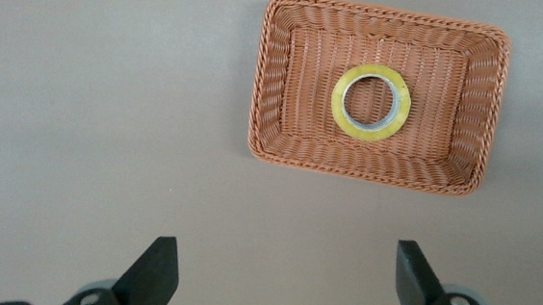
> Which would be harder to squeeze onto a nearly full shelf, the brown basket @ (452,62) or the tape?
The brown basket.
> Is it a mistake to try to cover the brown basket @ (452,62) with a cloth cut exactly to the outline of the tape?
Yes.
